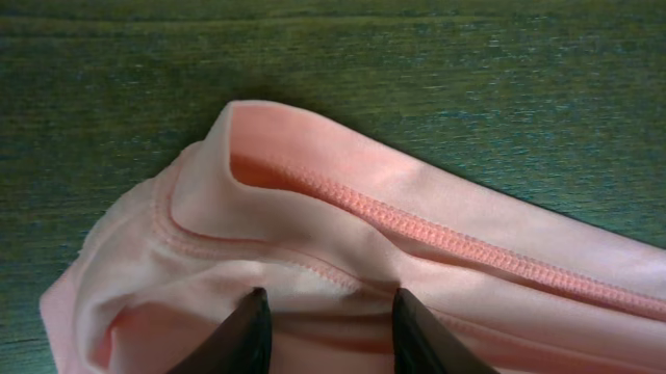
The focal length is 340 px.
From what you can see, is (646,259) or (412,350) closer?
(412,350)

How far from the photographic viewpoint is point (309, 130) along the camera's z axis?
3.46 inches

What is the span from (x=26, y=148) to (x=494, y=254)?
0.133m

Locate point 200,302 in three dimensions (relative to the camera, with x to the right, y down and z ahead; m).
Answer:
(-0.036, 0.031, 0.090)

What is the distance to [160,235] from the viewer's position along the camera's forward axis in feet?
0.283

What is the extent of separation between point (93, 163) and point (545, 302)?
136 millimetres

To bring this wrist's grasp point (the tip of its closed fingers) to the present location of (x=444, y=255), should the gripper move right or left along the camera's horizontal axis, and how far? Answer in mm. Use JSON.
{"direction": "right", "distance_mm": 32}

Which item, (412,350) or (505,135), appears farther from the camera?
(505,135)

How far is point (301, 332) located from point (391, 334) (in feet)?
0.085

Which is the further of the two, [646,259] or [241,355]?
[646,259]

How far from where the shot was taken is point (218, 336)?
0.067 m

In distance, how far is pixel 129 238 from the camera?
8.7 centimetres

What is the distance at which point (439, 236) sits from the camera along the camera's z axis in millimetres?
95

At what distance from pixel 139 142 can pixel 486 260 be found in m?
0.103

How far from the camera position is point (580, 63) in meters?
0.098

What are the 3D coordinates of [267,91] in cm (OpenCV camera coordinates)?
(-1.8, -2.6, 9.2)

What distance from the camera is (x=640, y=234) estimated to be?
10.6 cm

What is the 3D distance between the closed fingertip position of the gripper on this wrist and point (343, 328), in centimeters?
0.7

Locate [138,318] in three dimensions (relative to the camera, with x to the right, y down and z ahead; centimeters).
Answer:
(-5.3, 3.5, 9.0)

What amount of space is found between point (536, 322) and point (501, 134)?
0.189 feet

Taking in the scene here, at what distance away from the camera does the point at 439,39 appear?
0.094 m

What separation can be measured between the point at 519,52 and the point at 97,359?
14.5 cm

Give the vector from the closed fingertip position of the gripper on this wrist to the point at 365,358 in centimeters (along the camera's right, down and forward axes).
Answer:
(1.0, 1.6, 0.2)

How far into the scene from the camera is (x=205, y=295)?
0.294 ft
